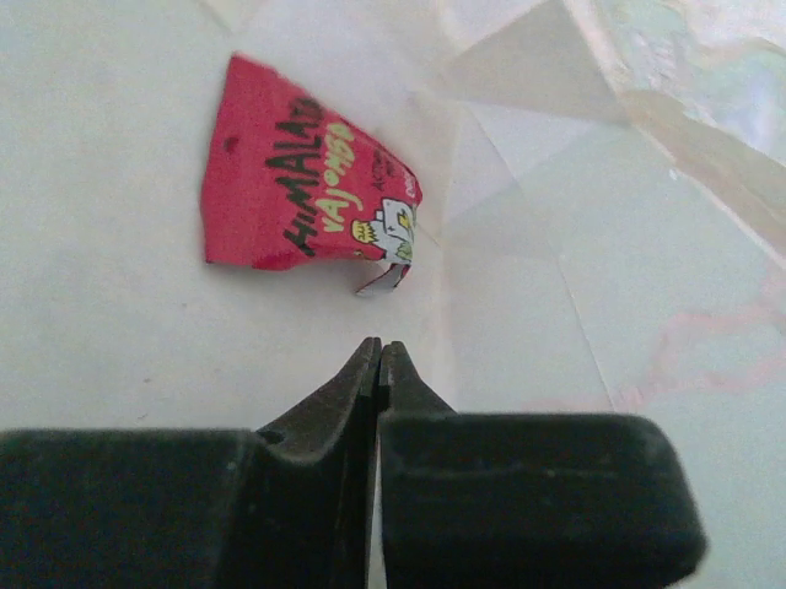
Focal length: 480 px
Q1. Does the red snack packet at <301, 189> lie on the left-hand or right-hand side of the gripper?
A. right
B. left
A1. B.

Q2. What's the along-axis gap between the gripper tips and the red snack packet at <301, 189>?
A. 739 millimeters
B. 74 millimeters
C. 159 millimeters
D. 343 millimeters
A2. B.

